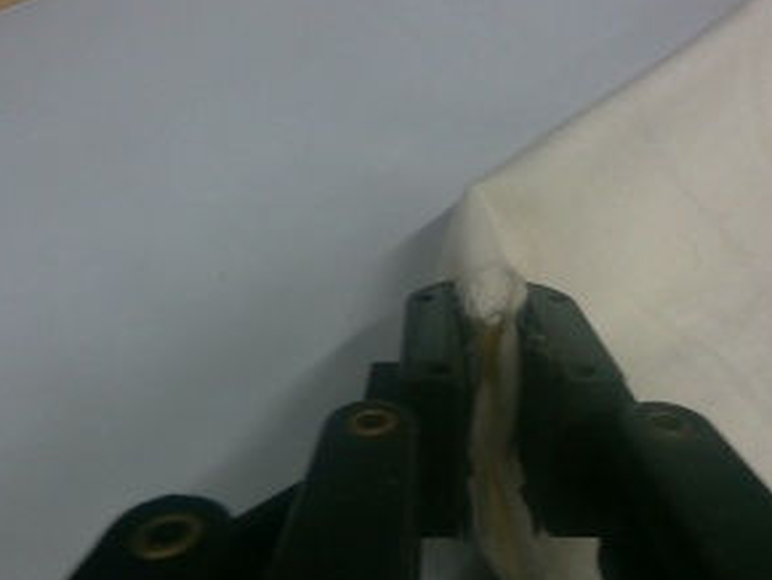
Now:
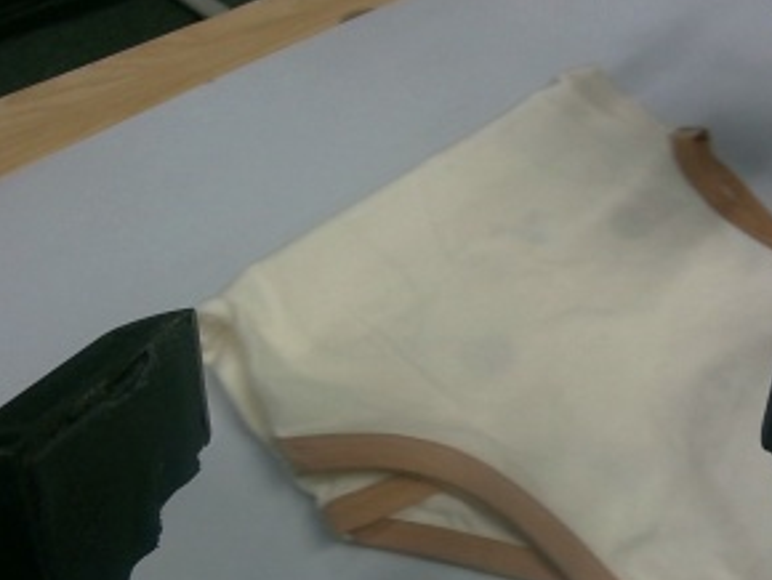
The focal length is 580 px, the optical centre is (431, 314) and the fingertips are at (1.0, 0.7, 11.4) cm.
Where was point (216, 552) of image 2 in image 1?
out of view
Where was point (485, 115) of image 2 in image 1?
out of view
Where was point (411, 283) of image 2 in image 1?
[740, 249]
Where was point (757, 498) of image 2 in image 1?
out of view
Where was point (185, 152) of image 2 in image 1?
out of view
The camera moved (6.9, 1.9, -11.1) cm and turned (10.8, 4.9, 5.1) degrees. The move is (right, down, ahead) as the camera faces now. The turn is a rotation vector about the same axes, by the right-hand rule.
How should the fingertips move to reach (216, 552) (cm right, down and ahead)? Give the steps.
Same point in image 1: out of view, so can't triangulate
Depth ~ 18.2 cm
Right of the camera = (x - centre x) * depth / focal length = (216 - 431) * 18.2 / 580 = -6.7 cm
Down from the camera = (y - centre y) * depth / focal length = (552 - 314) * 18.2 / 580 = 7.5 cm
From the fingertips = (right, down, depth) - fingertips = (-6.7, 7.5, 18.2) - (1.0, 0.7, 11.4) = (-7.7, 6.8, 6.8) cm
Would the fingertips close on that exact spot? no
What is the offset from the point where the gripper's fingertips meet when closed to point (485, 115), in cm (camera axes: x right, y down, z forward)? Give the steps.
Same point in image 1: out of view, so can't triangulate
Depth ~ 33.4 cm
Right of the camera = (x - centre x) * depth / focal length = (485 - 431) * 33.4 / 580 = 3.1 cm
Down from the camera = (y - centre y) * depth / focal length = (115 - 314) * 33.4 / 580 = -11.5 cm
From the fingertips = (right, down, depth) - fingertips = (3.1, -11.5, 33.4) - (1.0, 0.7, 11.4) = (2.1, -12.2, 22.0) cm
Would the fingertips close on that exact spot? no
